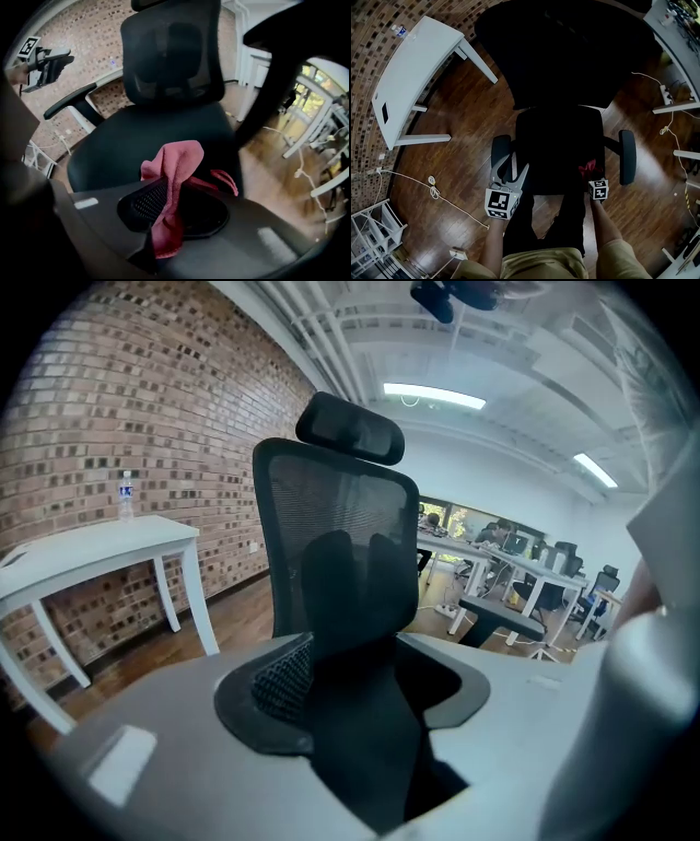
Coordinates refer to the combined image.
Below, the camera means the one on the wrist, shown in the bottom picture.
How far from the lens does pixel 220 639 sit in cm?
81.4

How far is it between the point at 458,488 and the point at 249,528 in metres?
3.45

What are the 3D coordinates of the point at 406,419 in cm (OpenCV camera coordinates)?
(86.3, -212.3, 205.5)

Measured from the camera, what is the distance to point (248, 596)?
1318 mm

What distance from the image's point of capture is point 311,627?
34.4 centimetres

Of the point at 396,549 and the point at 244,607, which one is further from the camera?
the point at 244,607

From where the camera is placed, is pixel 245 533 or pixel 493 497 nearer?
pixel 245 533

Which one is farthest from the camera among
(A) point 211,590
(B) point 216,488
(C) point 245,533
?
(C) point 245,533

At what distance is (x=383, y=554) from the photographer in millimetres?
452

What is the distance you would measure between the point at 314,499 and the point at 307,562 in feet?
0.49

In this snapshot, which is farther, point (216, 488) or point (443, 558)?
point (443, 558)

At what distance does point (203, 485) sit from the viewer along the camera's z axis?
828 mm

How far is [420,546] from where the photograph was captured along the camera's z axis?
3.581 feet

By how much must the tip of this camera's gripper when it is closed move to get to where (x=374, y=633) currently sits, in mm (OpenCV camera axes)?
(62, 176, 343)

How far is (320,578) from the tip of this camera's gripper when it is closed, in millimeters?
260

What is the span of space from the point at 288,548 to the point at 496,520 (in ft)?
13.13

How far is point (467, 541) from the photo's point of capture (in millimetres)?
2974

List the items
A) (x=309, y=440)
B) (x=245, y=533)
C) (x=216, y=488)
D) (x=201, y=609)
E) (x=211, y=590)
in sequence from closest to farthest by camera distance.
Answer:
1. (x=309, y=440)
2. (x=201, y=609)
3. (x=216, y=488)
4. (x=211, y=590)
5. (x=245, y=533)

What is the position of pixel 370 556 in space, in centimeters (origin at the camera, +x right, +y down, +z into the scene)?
(5.1, 0.1, 43.0)

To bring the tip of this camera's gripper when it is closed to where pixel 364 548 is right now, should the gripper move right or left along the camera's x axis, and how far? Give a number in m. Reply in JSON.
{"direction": "right", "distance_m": 0.028}

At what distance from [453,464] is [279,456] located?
135.62 inches

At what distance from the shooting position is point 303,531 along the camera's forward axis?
13.66 inches

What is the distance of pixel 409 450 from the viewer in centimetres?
271.5

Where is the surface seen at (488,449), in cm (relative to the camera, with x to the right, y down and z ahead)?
(264.0, -205.4, 227.0)

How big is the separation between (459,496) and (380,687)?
11.509 ft

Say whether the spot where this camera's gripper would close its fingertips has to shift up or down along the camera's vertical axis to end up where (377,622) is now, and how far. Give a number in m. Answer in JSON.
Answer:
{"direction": "down", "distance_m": 0.141}

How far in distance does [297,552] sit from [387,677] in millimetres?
389
